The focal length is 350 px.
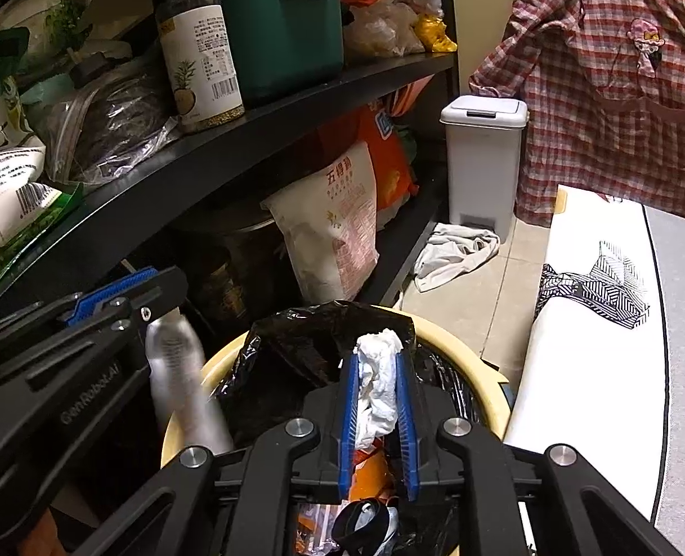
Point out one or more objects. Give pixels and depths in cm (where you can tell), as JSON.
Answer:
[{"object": "black bag", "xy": [312, 342], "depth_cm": 32.8}, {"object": "crumpled white tissue", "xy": [379, 388], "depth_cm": 11.4}, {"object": "small white pedal bin", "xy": [480, 162], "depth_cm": 72.8}, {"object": "checked shirt", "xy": [655, 95]}]

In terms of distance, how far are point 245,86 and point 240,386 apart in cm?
29.5

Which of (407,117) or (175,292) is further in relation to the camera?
(407,117)

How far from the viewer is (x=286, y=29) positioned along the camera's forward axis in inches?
12.12

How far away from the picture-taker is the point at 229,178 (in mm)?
271

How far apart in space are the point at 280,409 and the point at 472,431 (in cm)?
31.1

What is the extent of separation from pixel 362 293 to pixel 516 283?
36.8 cm

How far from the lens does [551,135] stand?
0.75 meters

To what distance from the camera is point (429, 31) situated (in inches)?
28.42

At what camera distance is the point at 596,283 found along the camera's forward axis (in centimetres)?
24.9

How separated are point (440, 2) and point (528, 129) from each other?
0.42 metres

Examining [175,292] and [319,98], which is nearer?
[175,292]

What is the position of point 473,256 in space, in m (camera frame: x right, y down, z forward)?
(0.313, -0.053, 0.792)

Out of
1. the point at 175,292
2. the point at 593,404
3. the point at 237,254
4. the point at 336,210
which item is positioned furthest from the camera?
the point at 336,210

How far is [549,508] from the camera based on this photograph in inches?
2.02

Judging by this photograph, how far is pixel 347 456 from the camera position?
73 millimetres

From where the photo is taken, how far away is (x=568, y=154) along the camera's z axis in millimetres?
765

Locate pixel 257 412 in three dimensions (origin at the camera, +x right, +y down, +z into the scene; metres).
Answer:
(-0.088, 0.135, 0.324)
